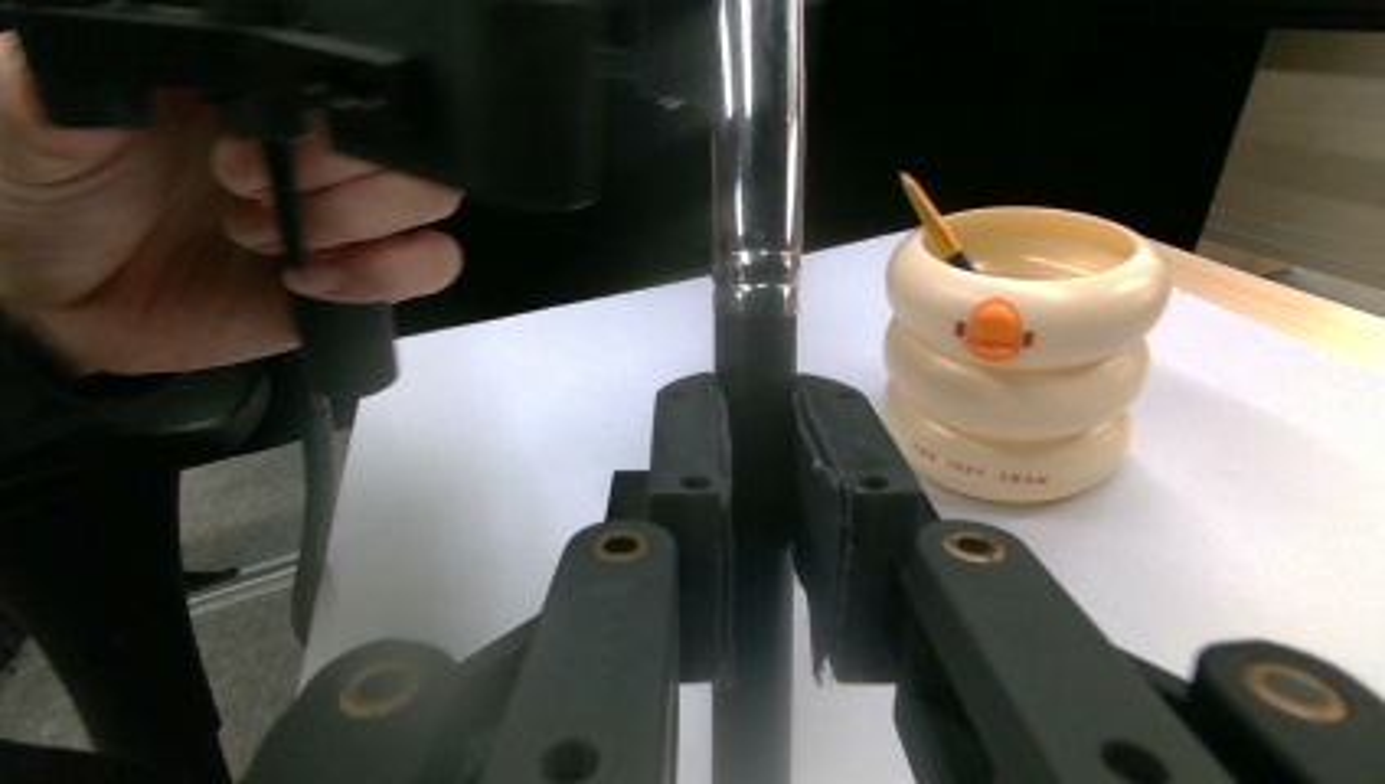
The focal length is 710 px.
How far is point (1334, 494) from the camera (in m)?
0.271
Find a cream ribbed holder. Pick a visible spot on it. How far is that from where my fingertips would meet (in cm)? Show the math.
Where the fingertips would meet: at (747, 445), depth ≈ 11.2 cm
Cream ribbed holder: at (1017, 351), depth ≈ 24.4 cm
Forward = object depth - fingertip depth = 24.4 - 11.2 = 13.2 cm
Right of the fingertips ≈ 10.4 cm
Down from the fingertips ≈ -2.3 cm
Total distance = √(forward² + right² + down²) = √(13.2² + 10.4² + (-2.3)²) = 17.0 cm
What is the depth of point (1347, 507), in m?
0.265
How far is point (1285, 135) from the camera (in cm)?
123.0
